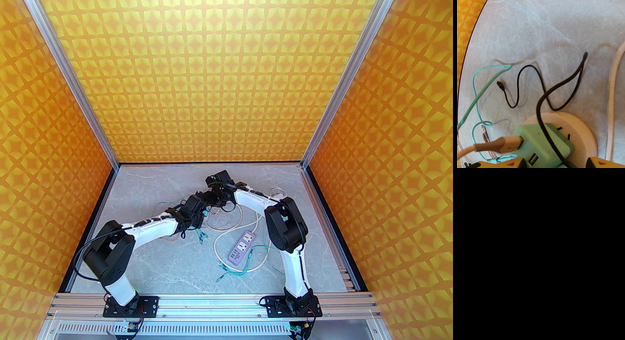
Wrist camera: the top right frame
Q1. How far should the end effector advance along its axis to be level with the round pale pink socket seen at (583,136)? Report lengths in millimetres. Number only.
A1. 31

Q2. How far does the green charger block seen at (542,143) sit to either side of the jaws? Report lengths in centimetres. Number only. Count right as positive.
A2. -1.1

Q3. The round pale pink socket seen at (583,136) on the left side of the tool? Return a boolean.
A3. False

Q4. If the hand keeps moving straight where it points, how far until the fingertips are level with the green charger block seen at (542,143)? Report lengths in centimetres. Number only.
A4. 1.5

